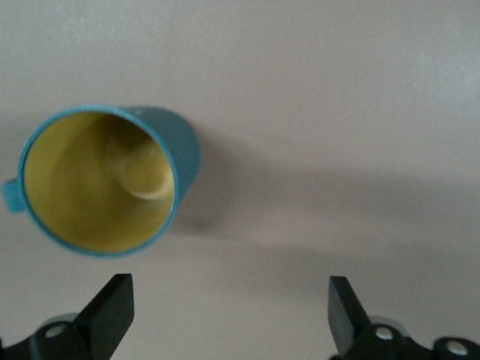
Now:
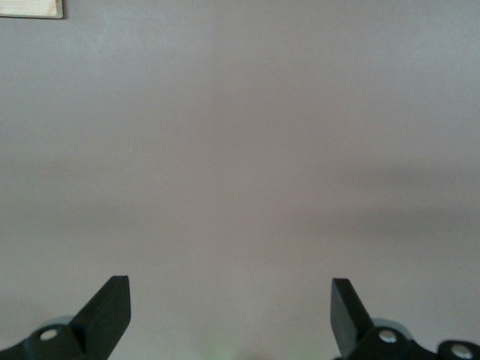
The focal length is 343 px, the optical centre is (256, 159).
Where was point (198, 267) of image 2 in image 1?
out of view
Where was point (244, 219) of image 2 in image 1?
[189, 355]
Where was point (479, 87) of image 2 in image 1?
out of view
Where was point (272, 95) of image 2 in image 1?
[277, 125]
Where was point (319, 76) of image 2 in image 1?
[378, 101]
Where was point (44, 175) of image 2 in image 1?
out of view
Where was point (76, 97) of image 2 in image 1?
out of view
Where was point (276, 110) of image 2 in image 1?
[280, 156]
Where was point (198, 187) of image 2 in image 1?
hidden
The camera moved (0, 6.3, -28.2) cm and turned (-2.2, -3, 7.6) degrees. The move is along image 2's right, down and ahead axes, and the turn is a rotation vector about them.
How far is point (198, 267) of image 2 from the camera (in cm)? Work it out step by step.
In image 1: out of view, so can't triangulate
Depth by eye ≈ 61.3 cm
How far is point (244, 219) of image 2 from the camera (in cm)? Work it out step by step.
In image 1: (189, 355)
Lens distortion: small
Without the rotation = (189, 355) rotated by (2.2, 3, -7.6) degrees = (233, 342)
Disparity in y = 342 − 219 = 123 px
Pixels from centre = 342 − 159 = 183 px
Depth = (focal length × move down − pixels from centre × move ahead) / disparity = (343 × 6.3 − 183 × (-28.2)) / 123 = (2160.9 − (-5160.6)) / 123 = 7321.5 / 123 = 59.5 cm
